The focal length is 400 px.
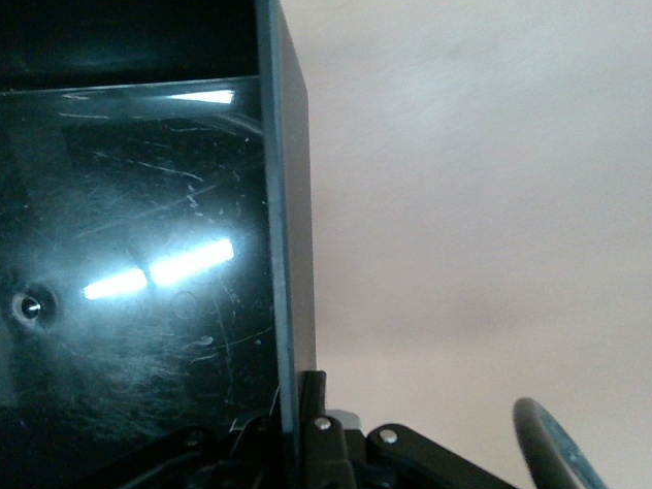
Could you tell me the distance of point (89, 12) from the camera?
15.3 centimetres

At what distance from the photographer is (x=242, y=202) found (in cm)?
22.0

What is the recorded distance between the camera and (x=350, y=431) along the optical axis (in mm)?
122

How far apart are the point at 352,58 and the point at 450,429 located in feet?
1.185

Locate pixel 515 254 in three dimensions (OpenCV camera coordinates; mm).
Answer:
(173, 9, 361)

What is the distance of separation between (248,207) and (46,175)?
0.115m

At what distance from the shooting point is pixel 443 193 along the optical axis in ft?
1.142

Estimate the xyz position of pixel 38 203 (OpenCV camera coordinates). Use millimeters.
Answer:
(-164, -23, 227)

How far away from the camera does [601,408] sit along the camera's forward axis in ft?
1.302

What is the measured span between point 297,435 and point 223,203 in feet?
0.465

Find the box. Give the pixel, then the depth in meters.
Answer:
(130, 245), 0.229 meters

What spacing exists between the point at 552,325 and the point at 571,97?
0.207 m

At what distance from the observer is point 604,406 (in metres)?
0.397

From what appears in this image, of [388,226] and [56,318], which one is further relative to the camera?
[388,226]

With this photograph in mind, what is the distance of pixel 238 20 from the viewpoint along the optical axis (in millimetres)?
153

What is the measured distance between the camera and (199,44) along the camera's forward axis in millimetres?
179

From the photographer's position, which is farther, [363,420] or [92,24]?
[363,420]

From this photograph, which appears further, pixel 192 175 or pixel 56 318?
pixel 56 318
